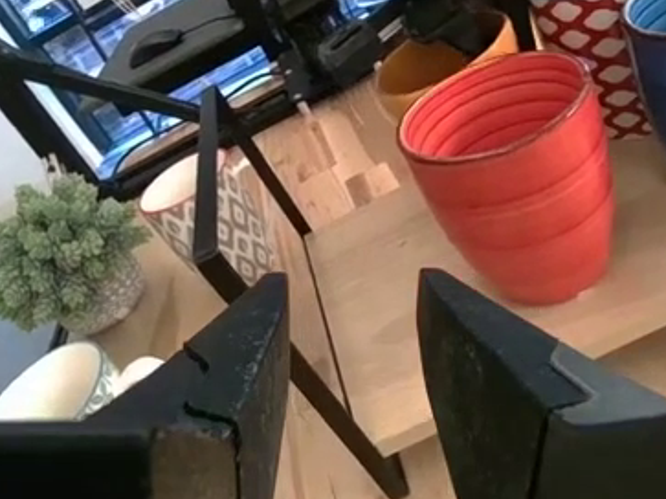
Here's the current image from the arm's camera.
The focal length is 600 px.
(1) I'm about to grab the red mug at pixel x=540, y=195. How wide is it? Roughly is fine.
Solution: roughly 8cm
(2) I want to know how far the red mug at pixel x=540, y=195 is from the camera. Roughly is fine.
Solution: The red mug at pixel x=540, y=195 sits about 25cm away.
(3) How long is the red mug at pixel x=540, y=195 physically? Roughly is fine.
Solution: Best guess, 12cm.
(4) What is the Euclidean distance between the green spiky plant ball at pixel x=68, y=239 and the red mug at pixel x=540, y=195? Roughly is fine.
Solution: About 39cm apart.
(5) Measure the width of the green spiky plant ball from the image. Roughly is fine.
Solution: I'd estimate 10cm.
